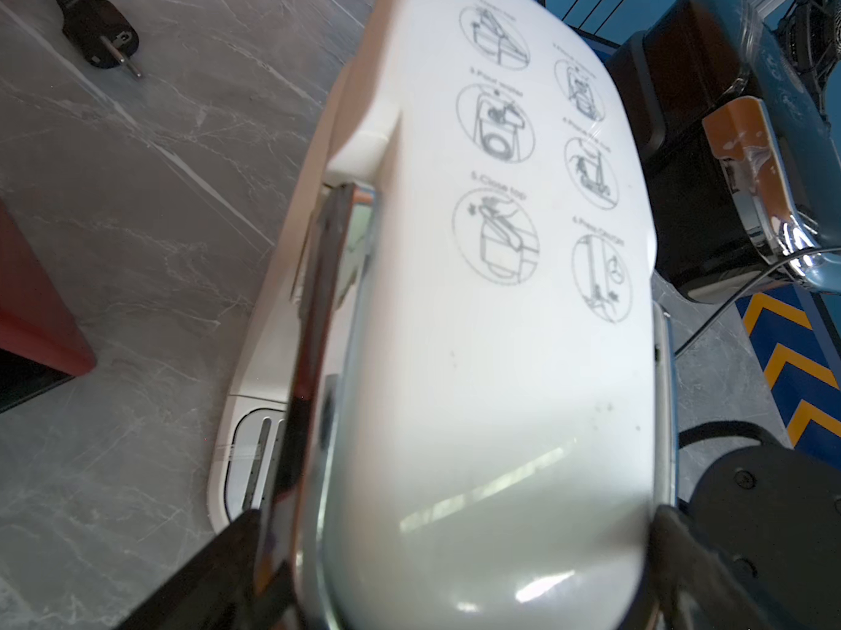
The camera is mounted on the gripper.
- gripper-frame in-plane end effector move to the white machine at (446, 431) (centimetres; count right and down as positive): 0, -4
